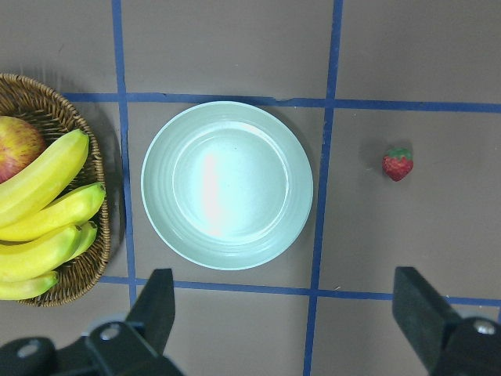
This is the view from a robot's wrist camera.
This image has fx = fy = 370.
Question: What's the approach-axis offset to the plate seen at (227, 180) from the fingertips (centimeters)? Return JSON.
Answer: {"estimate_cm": 27.6}

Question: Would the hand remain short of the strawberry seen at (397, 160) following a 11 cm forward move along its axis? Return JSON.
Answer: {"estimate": true}

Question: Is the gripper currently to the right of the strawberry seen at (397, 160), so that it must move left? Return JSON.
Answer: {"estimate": false}

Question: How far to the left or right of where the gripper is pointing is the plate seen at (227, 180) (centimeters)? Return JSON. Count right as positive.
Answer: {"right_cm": -5.2}

